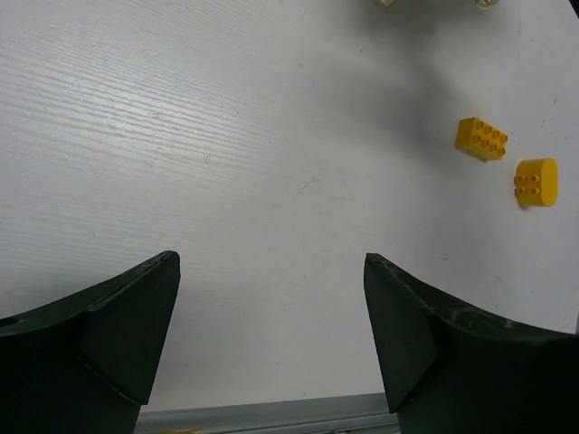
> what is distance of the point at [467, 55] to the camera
Approx. 413 mm
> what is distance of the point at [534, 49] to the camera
Approx. 472 mm
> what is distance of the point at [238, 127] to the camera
Approx. 292 mm
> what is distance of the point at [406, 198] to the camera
Approx. 383 mm
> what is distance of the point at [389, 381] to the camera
Approx. 112 mm
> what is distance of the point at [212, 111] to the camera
Approx. 281 mm
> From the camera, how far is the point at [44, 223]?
Approx. 235 mm
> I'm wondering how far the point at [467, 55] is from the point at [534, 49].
Approx. 140 mm
